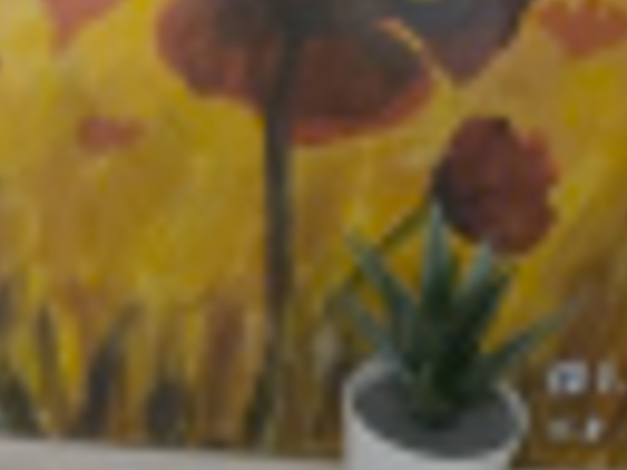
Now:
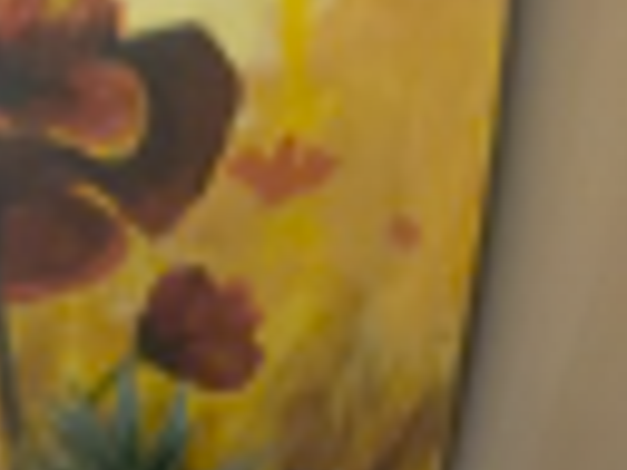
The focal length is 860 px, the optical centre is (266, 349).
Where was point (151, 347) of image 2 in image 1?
[446, 200]
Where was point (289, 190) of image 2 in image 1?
[591, 45]
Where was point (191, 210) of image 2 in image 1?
[497, 56]
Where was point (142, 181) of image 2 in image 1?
[452, 21]
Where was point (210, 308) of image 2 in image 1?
[509, 161]
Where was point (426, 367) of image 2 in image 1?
out of view
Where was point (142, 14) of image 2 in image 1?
out of view
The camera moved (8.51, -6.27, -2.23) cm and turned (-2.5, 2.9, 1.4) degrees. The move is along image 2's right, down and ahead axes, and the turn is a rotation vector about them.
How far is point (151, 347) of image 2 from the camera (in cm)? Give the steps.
Match in image 1: (446, 200)
Lens distortion: small
Corrected for the turn = (446, 200) rotated by (2.5, -2.9, -1.4) degrees = (398, 159)
Disparity in x = 398 - 151 = 247 px
Pixels from centre = 398 - 266 = 132 px
Depth = (focal length * move right - pixels from centre * move ahead) / disparity = (860 * 8.51 - 132 * (-2.23)) / 247 = (7318.6 - (-294.36)) / 247 = 7612.96 / 247 = 30.8 cm
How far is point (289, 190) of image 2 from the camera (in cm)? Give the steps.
Match in image 1: (591, 45)
Lens distortion: too large to triangulate
Estimated depth: about 28.4 cm
